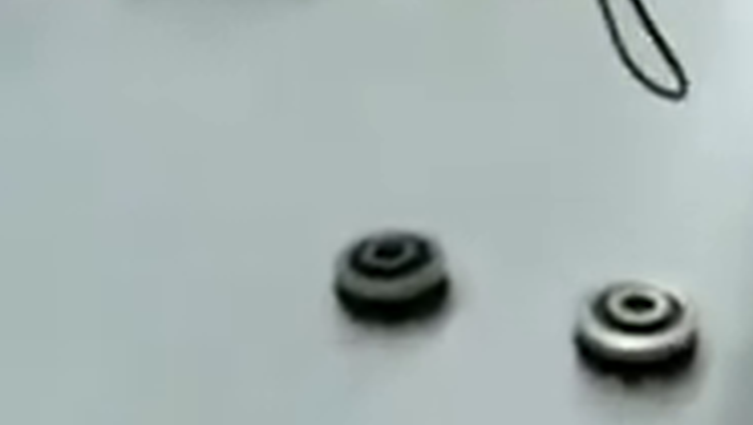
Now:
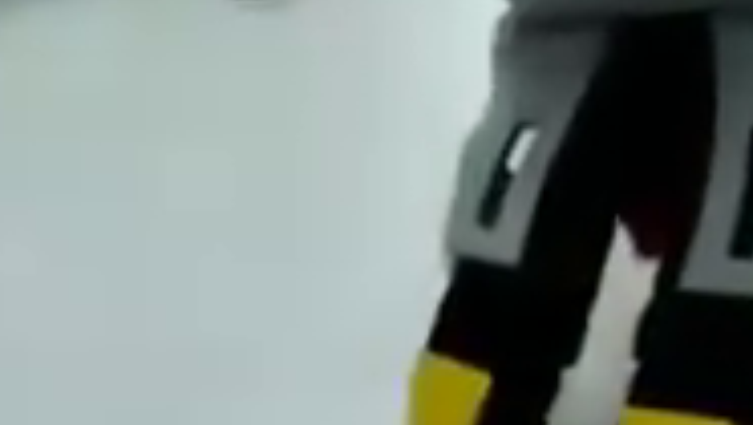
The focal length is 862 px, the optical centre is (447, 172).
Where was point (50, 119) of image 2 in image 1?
[392, 53]
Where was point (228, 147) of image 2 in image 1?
[528, 78]
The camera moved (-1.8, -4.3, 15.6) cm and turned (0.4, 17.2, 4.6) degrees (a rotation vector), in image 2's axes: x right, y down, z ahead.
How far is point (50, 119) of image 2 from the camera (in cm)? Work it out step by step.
In image 1: (392, 53)
Lens distortion: too large to triangulate
Depth ≈ 40.7 cm
